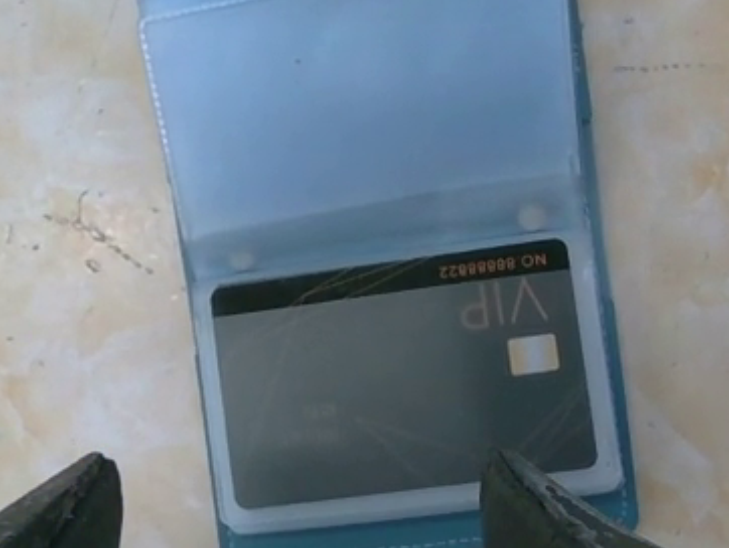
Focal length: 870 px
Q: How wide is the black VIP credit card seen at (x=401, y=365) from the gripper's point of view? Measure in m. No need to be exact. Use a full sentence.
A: Edge to edge, the black VIP credit card seen at (x=401, y=365) spans 0.05m.
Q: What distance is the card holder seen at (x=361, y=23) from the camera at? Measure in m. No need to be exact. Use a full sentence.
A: From where the picture was taken, the card holder seen at (x=361, y=23) is about 0.20m away.
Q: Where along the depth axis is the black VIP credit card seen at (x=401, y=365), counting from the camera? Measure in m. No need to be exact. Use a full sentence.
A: The z-distance from the camera to the black VIP credit card seen at (x=401, y=365) is 0.20m.
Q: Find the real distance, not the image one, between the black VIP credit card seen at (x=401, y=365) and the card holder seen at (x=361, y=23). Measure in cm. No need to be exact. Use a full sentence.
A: Going straight from the black VIP credit card seen at (x=401, y=365) to the card holder seen at (x=361, y=23) covers 8cm.
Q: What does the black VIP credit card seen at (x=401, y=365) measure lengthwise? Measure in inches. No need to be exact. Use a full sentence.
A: The real-world length of the black VIP credit card seen at (x=401, y=365) comes to approximately 3in.
